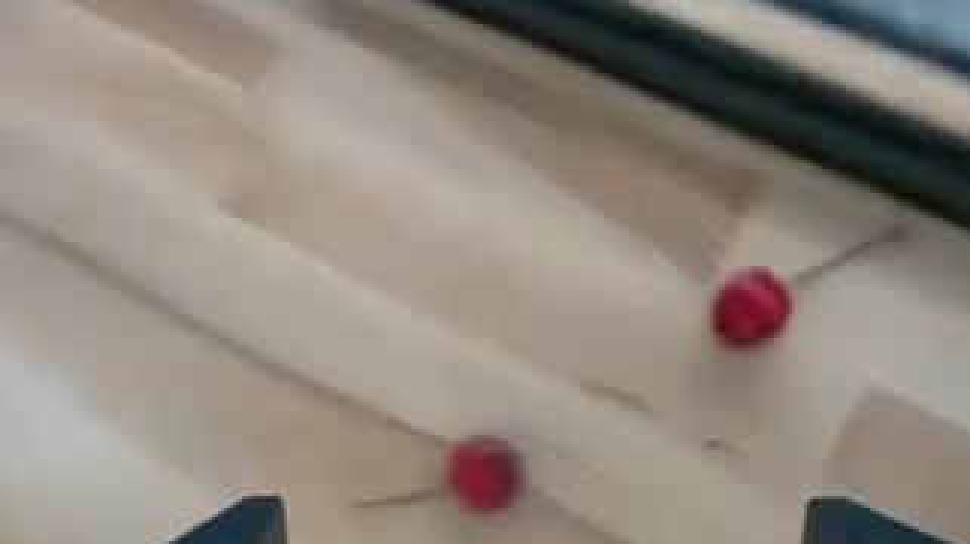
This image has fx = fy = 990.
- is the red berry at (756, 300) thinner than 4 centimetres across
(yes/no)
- Yes.
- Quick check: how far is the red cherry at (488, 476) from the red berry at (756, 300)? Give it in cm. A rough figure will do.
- roughly 9 centimetres
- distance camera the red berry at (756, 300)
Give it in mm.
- Maybe 284 millimetres.
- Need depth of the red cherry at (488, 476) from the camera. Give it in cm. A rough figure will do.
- The red cherry at (488, 476) sits about 29 centimetres away.
